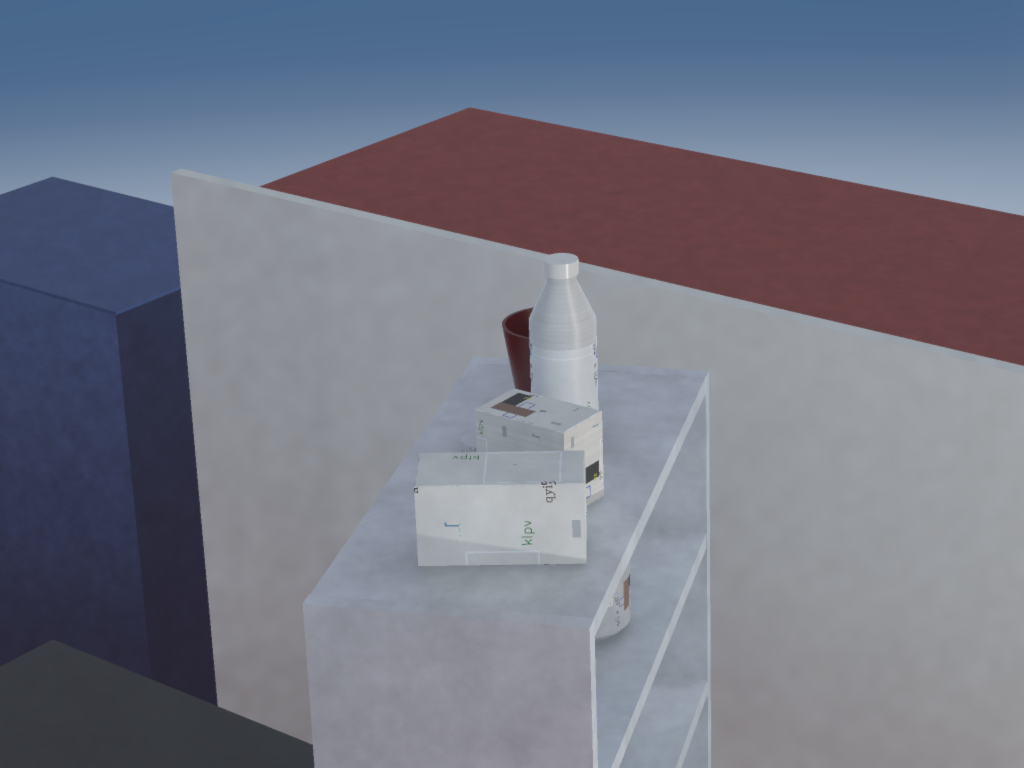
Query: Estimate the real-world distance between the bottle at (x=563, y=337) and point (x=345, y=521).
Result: 1.26 metres
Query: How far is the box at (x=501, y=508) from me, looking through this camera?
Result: 2.06 metres
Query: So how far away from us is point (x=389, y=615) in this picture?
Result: 2.01 metres
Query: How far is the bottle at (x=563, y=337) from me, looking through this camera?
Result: 2.21 metres
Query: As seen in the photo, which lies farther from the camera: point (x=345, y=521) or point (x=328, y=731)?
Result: Point (x=345, y=521)
